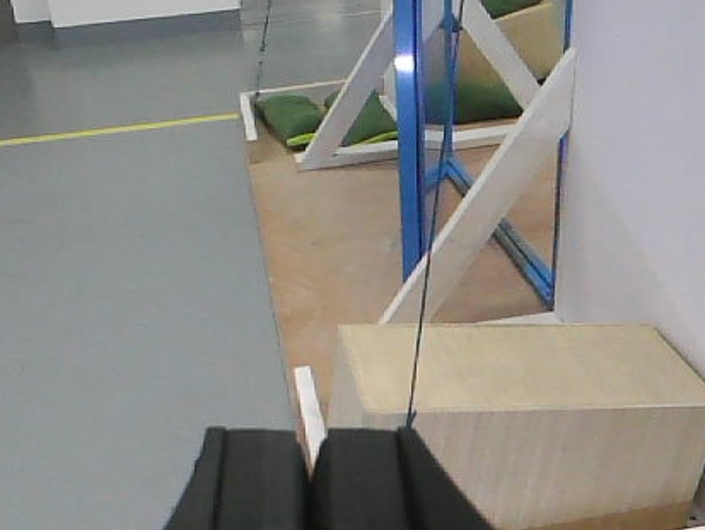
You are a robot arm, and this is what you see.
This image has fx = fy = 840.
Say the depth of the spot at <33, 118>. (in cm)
339
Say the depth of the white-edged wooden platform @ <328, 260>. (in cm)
210
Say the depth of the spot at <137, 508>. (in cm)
140
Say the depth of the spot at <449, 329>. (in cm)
125
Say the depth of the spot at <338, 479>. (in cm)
11
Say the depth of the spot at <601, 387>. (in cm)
115
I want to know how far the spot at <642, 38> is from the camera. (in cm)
125
